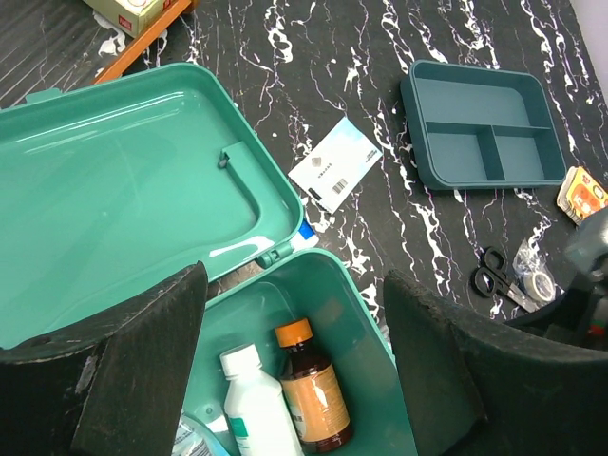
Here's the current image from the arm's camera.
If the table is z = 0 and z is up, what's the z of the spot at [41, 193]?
about 6.8 cm
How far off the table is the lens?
about 33.0 cm
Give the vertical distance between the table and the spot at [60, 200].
about 7.1 cm
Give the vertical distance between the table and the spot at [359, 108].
about 0.0 cm
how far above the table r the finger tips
about 18.8 cm
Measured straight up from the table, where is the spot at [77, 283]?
about 8.6 cm
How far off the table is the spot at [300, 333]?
about 3.7 cm
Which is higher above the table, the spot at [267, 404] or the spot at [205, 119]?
the spot at [205, 119]
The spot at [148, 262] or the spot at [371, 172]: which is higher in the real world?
the spot at [148, 262]
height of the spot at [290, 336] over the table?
about 3.4 cm
